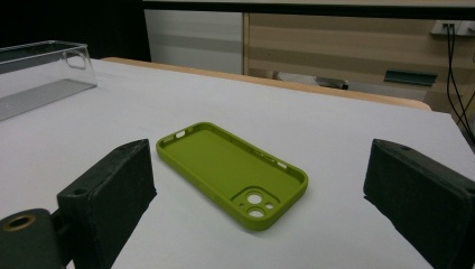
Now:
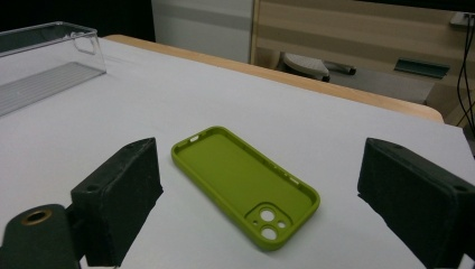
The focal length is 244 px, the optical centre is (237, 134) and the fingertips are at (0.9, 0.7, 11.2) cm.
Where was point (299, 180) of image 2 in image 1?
[287, 164]
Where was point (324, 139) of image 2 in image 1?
[314, 130]
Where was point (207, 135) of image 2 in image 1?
[194, 130]
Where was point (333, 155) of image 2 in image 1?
[323, 143]
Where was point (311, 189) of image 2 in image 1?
[299, 171]
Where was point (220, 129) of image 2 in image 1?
[207, 125]
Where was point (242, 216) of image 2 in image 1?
[228, 199]
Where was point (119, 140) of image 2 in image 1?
[106, 141]
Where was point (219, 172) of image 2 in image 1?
[205, 162]
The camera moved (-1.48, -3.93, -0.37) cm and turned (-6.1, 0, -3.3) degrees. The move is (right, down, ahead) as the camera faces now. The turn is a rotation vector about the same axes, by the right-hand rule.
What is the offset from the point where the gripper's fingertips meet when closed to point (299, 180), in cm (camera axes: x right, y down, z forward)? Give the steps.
Match in image 1: (287, 164)
Lens distortion: small
Corrected for the turn = (287, 164) rotated by (6.1, 0, 3.3) degrees = (286, 141)
Disparity in y = 141 - 180 = -39 px
Pixels from centre = 141 - 134 = 7 px
Depth = (focal length * move down - pixels from centre * move ahead) / disparity = (244 * (-3.93) - 7 * (-0.37)) / (-39) = (-958.92 - (-2.59)) / (-39) = -956.33 / (-39) = 24.5 cm
Right of the camera = (x - centre x) * depth / focal length = (299 - 237) * 24.5 / 244 = 6.2 cm
Down from the camera = (y - centre y) * depth / focal length = (180 - 134) * 24.5 / 244 = 4.6 cm
From the fingertips = (right, down, depth) - fingertips = (6.2, 4.6, 24.5) - (0.9, 0.7, 11.2) = (5.3, 3.9, 13.3) cm
Between the fingers? no
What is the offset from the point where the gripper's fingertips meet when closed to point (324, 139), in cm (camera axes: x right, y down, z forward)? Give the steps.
Match in image 1: (314, 130)
Lens distortion: small
Corrected for the turn = (314, 130) rotated by (6.1, 0, 3.3) degrees = (315, 108)
Disparity in y = 108 - 139 = -31 px
Pixels from centre = 108 - 134 = -26 px
Depth = (focal length * move down - pixels from centre * move ahead) / disparity = (244 * (-3.93) - (-26) * (-0.37)) / (-31) = (-958.92 - 9.62) / (-31) = -968.54 / (-31) = 31.2 cm
Right of the camera = (x - centre x) * depth / focal length = (324 - 237) * 31.2 / 244 = 11.1 cm
Down from the camera = (y - centre y) * depth / focal length = (139 - 134) * 31.2 / 244 = 0.6 cm
From the fingertips = (right, down, depth) - fingertips = (11.1, 0.6, 31.2) - (0.9, 0.7, 11.2) = (10.2, -0.1, 20.0) cm
Between the fingers? no
